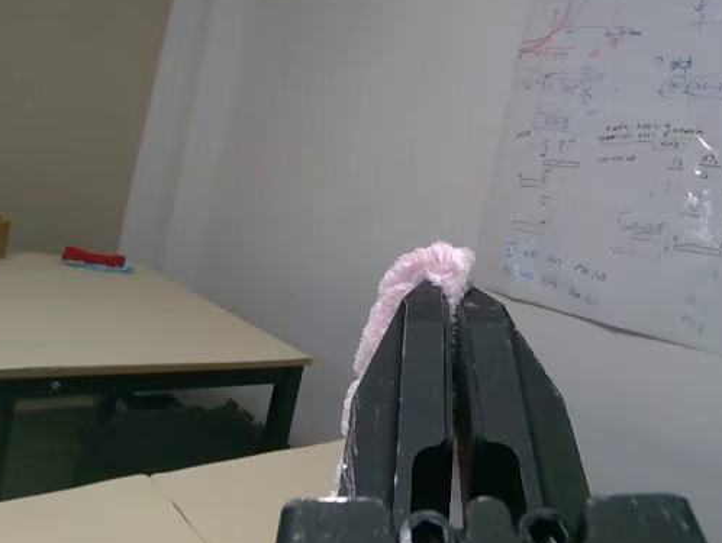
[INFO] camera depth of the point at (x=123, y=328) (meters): 1.4
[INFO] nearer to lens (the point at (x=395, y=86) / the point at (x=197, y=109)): point at (x=395, y=86)
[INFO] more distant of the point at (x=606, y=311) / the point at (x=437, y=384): point at (x=606, y=311)
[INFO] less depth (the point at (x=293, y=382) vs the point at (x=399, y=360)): point at (x=399, y=360)
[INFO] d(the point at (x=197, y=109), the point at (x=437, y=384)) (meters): 2.7
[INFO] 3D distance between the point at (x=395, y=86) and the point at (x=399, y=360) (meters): 1.8
